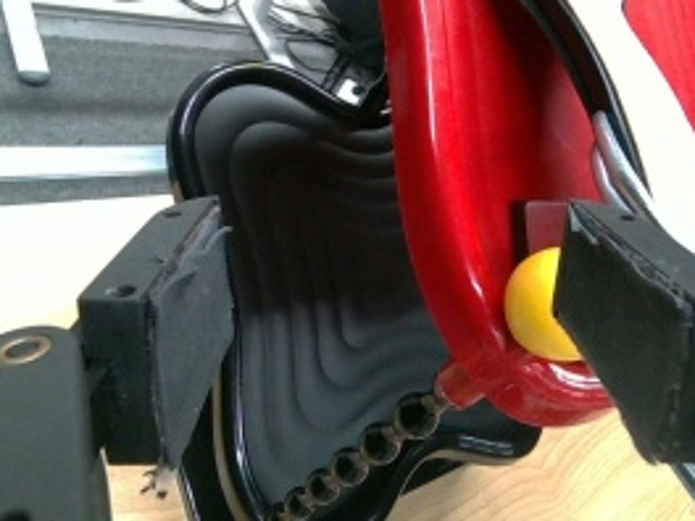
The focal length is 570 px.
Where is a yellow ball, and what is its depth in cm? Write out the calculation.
Location: (538, 332)
Endpoints: (527, 258), (547, 359)
Size in pixels = sqrt((547 - 527)**2 + (359 - 258)**2) = 103 px
Physical size ~ 2.8 cm
Depth = focal length * physical size / size in pixels = 570 * 2.8 / 103 = 15.5 cm
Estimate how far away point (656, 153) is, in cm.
16.5
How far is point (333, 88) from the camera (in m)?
1.94
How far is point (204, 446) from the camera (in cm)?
39.9
